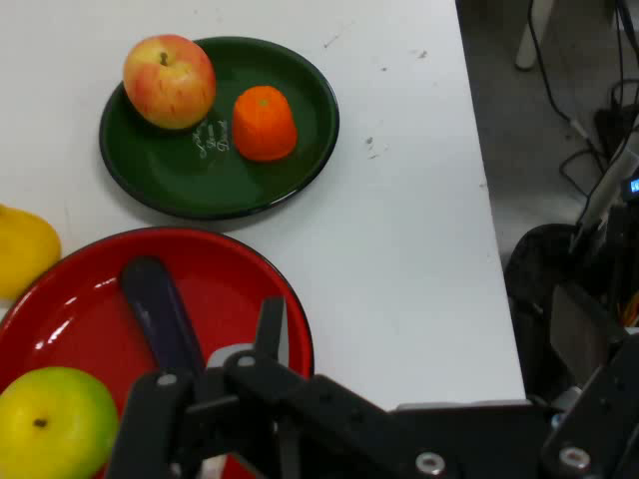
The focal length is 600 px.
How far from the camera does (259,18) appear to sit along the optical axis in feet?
2.240

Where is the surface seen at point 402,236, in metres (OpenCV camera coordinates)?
(0.073, -0.002, 0.533)

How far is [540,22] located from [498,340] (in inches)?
39.99

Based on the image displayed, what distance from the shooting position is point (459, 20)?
1491 millimetres

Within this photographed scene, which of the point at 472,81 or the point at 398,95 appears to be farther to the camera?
the point at 472,81

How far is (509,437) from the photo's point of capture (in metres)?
0.107

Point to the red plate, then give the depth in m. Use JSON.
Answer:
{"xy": [250, 268], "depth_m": 0.487}

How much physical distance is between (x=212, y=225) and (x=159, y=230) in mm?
54

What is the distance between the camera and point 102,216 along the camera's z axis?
0.547 meters

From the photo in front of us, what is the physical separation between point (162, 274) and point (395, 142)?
0.258m

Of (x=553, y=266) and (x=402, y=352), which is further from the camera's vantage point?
(x=553, y=266)

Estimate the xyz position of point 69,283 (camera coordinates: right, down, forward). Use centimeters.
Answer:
(-20.0, 3.6, 48.6)

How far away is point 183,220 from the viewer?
540mm

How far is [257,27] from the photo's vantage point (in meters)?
0.675

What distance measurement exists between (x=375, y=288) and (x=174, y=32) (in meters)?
0.379

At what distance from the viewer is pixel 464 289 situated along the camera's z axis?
1.655 feet

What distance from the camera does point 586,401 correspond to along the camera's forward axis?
0.110 metres

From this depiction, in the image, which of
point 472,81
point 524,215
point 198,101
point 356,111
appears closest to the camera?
point 198,101
